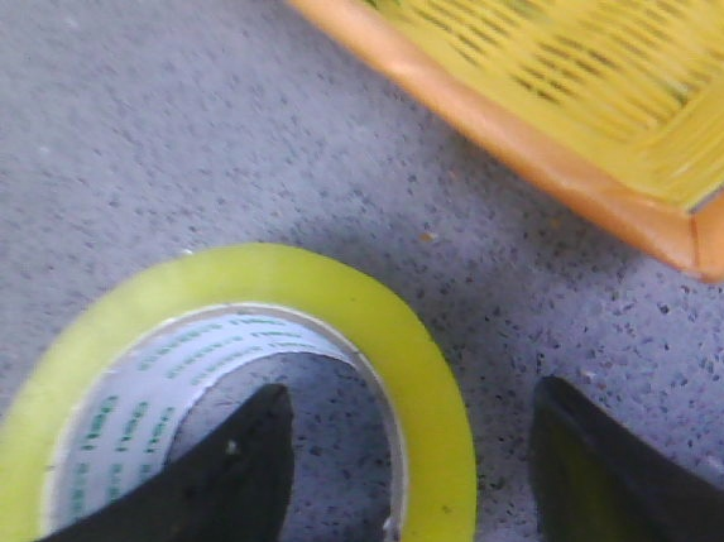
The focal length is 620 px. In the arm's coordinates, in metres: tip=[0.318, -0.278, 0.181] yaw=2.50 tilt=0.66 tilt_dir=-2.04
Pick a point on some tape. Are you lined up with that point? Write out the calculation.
Tape: at (91, 423)
Going straight down, the gripper lands at: (410, 455)
Error right in the picture ≈ -0.076 m
Error up in the picture ≈ 0.007 m
Picture right, in the arm's axes = (cos(yaw), sin(yaw)) = (cos(2.50), sin(2.50)) = (-0.801, 0.598)
Picture up, in the arm's axes = (-sin(yaw), cos(yaw)) = (-0.598, -0.801)
Move = error right × picture right + error up × picture up = -0.076 × (-0.801, 0.598) + 0.007 × (-0.598, -0.801) = (0.057, -0.051) m
Goal = tip + move = (0.318, -0.278) + (0.057, -0.051) = (0.375, -0.329) m
Length of the move = √(0.057² + (-0.051)²) = 0.076 m
Lined up (within 0.02 m)? 0.076 ≥ 0.02, so no
